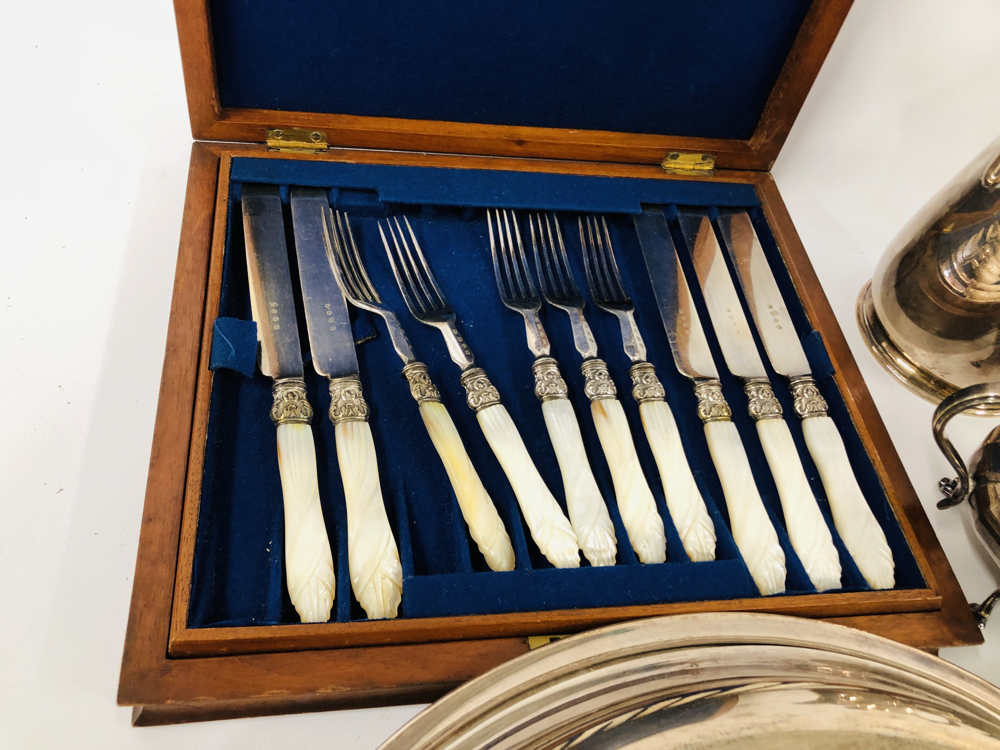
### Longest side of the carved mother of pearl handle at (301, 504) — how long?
Approx. 98 mm.

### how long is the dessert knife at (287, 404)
Approx. 187 mm.

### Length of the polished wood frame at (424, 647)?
Approx. 297 mm.

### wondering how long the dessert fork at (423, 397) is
Approx. 176 mm.

